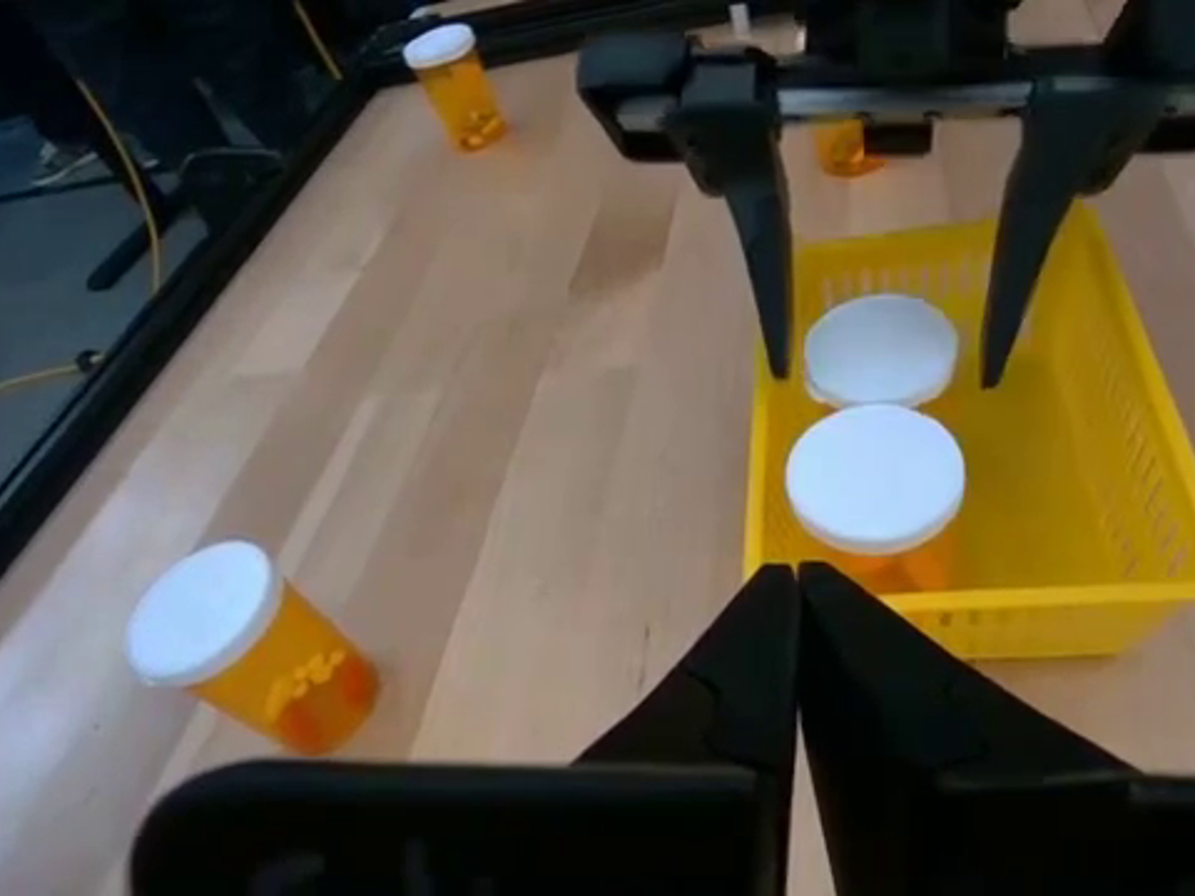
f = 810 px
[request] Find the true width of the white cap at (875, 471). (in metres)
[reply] 0.044 m.
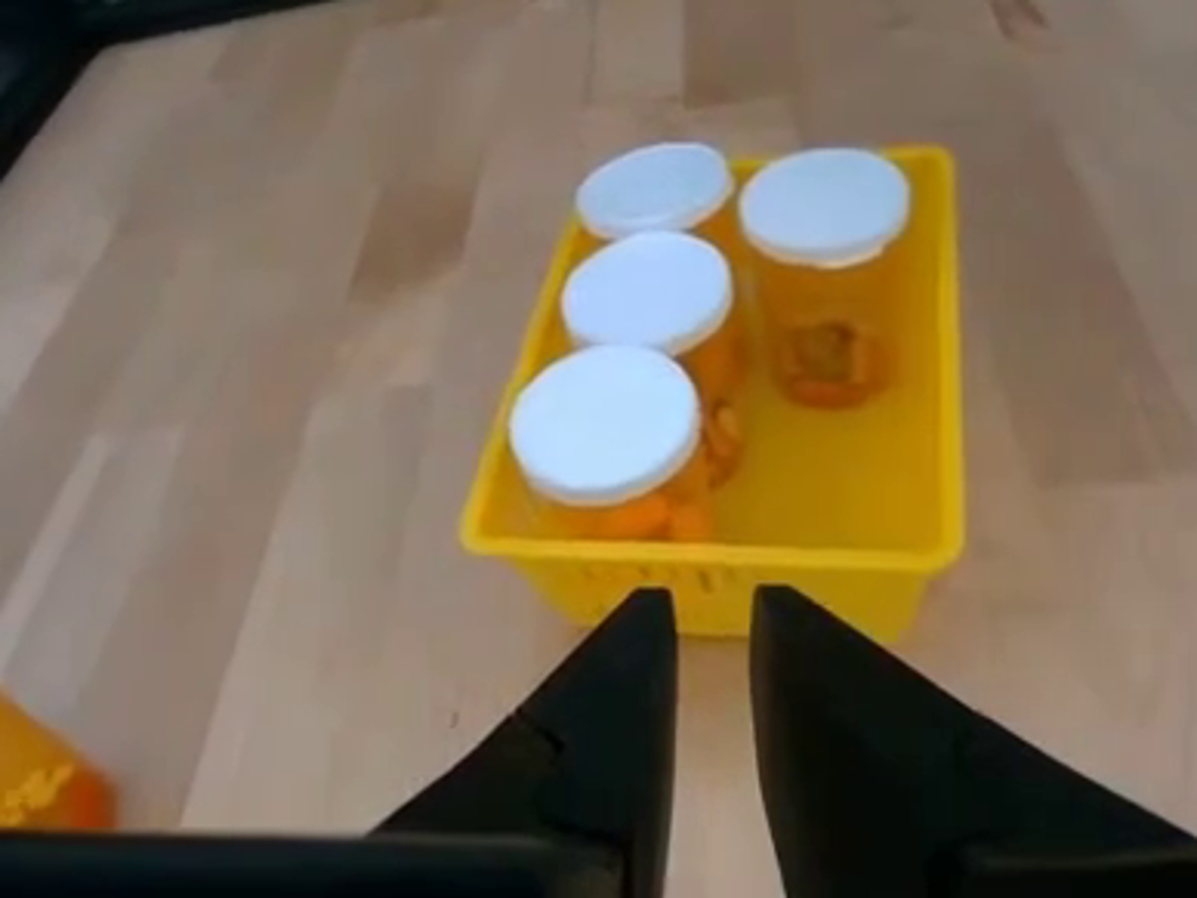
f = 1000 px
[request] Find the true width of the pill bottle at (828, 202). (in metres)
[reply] 0.039 m.
